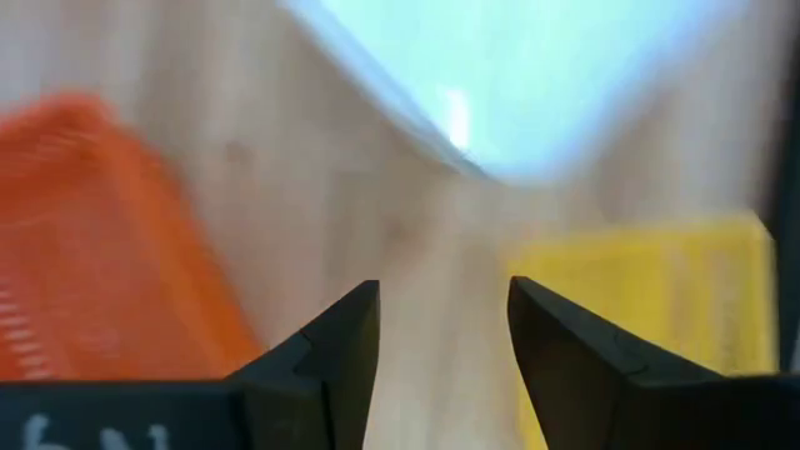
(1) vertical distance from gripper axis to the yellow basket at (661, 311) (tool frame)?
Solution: Down: 3.1 inches.
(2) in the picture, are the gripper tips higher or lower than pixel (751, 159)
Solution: Lower.
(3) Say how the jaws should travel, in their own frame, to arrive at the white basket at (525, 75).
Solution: Right: 2.3 inches, then up: 2.2 inches, then forward: 5.9 inches.
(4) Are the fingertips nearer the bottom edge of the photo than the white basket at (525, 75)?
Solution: Yes.
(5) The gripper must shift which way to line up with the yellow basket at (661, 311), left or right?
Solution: Right.
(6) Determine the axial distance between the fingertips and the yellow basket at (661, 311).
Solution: 4.5 inches.
